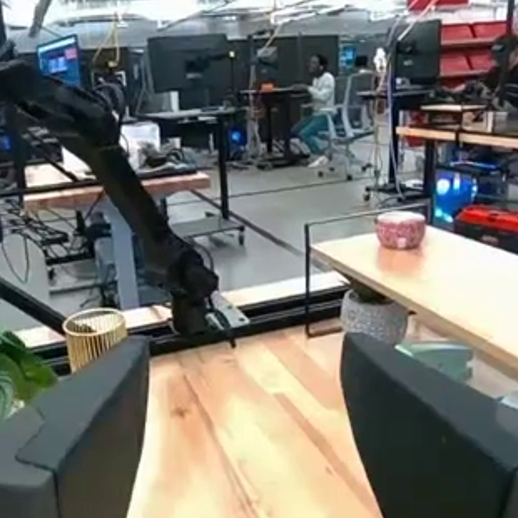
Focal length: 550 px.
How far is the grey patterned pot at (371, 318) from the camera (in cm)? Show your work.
Physical size ≈ 9.2 cm
Edge pixels: (342, 310), (407, 327)
Size in pixels = sqrt((407 - 342)^2 + (327 - 310)^2) = 67 px
Depth = focal length * physical size / size in pixels = 550 * 9.2 / 67 = 75.5 cm
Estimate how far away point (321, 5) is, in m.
4.457
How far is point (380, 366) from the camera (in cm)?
8.9
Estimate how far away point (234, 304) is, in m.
0.913
